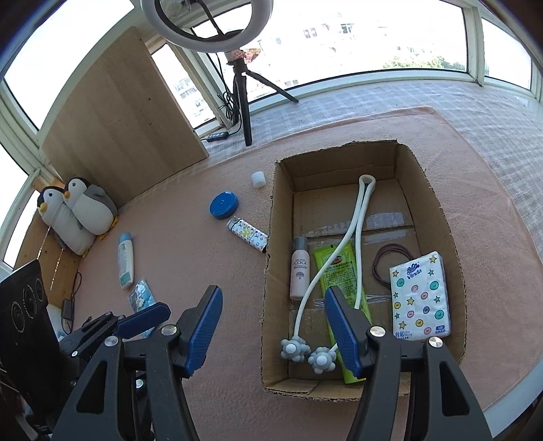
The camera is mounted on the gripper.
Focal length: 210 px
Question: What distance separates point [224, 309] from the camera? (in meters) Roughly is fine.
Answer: 0.26 meters

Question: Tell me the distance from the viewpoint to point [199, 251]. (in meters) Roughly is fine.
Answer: 0.32 meters

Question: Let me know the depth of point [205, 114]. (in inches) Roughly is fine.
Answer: 21 inches

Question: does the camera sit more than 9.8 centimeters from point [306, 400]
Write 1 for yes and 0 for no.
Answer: 1

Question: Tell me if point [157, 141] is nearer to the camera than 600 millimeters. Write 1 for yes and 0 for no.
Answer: 1

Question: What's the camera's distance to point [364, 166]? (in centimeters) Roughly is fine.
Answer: 25 centimeters

